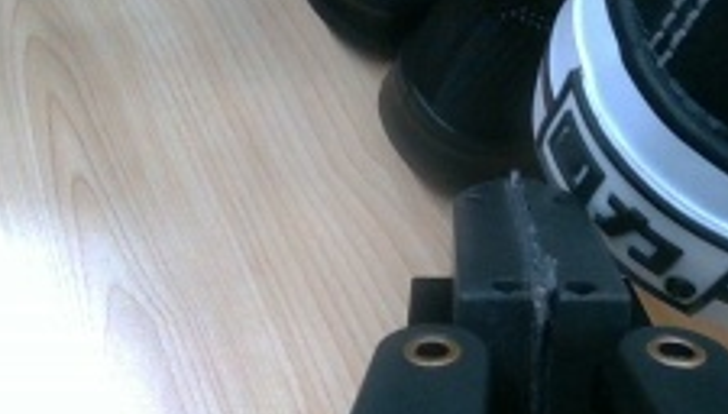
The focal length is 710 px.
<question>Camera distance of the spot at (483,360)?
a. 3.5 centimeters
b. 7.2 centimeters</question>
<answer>b.</answer>
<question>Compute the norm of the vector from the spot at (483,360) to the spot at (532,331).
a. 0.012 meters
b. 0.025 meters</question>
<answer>a.</answer>
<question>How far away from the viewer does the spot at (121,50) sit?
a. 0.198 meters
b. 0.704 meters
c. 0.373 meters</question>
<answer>c.</answer>
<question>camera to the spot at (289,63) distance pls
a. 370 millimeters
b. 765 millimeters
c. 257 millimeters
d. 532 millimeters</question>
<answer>a.</answer>
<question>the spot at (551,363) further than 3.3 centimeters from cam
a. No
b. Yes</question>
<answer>b.</answer>
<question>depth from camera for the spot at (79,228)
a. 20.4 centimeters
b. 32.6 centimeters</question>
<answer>b.</answer>
